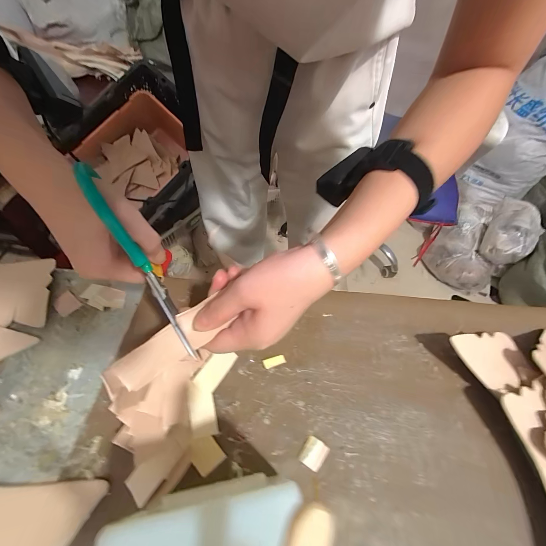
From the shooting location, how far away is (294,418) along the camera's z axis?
24.6cm

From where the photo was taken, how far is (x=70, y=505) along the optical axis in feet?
0.644

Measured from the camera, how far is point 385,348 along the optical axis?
292 mm

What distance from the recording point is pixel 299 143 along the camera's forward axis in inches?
17.75

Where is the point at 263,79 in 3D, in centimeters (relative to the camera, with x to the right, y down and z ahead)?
(-1.4, -28.7, 37.5)

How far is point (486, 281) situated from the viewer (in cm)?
116.8

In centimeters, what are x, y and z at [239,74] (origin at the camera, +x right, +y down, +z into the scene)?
(-5.0, -29.3, 37.4)

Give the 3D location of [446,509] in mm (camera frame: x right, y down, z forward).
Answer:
(147, 200, 214)

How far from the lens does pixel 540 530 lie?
208mm

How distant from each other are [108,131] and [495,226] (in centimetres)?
161.6

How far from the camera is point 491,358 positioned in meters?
0.271

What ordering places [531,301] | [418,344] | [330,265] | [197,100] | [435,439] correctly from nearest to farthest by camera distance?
[330,265] → [435,439] → [418,344] → [197,100] → [531,301]

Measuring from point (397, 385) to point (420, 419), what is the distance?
0.113ft

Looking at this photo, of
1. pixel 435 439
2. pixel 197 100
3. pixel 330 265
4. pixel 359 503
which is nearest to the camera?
pixel 330 265

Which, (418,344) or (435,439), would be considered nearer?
(435,439)

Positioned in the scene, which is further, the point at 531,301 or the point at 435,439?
the point at 531,301

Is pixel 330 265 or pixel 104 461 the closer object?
pixel 330 265

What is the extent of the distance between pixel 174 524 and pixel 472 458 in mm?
266

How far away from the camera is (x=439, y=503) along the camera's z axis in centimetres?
21.6

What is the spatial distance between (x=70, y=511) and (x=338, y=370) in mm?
253

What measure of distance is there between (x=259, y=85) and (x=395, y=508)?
1.728ft

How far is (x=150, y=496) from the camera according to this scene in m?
0.206

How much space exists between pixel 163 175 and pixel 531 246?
1546 millimetres
